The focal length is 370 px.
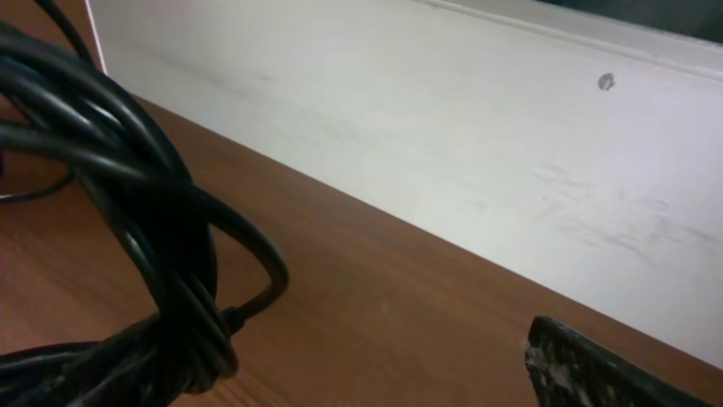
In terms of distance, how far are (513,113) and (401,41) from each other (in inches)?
7.61

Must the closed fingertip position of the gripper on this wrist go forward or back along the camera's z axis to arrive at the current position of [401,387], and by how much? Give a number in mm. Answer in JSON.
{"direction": "forward", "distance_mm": 353}

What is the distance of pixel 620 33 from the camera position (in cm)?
43.3

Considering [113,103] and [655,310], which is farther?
[655,310]

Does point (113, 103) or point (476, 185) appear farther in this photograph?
point (476, 185)

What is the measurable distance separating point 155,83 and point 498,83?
769mm

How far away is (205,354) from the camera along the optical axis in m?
0.092

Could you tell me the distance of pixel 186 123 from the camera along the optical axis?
2.790 ft

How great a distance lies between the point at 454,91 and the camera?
1.767 feet

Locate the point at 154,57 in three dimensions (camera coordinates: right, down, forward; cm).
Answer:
(-45.9, -32.5, 81.7)

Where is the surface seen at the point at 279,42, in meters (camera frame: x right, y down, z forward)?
(-0.139, -0.280, 0.643)

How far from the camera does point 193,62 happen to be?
0.767 m

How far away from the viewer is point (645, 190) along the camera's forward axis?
0.481m

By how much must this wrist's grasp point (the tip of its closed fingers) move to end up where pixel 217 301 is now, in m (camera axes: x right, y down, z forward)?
(-0.193, 0.101, 0.404)

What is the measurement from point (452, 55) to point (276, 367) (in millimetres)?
474

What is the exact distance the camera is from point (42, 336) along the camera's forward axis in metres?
0.424

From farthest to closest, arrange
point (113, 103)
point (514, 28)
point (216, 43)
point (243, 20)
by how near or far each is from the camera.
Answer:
point (216, 43), point (243, 20), point (514, 28), point (113, 103)

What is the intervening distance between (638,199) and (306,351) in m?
0.484

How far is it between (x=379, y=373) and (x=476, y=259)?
0.287 m

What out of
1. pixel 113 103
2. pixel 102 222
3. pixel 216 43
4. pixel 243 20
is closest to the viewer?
pixel 113 103

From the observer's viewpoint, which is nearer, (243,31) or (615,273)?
(615,273)

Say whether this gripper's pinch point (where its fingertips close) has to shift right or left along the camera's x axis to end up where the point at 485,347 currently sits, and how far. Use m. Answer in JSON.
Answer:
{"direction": "right", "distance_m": 0.177}

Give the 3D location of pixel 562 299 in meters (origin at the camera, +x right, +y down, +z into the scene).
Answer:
(0.338, 0.162, 0.606)

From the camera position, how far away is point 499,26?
47.2 centimetres

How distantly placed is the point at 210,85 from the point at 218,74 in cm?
3.9

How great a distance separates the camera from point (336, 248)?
615 millimetres

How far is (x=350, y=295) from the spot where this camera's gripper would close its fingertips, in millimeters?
461
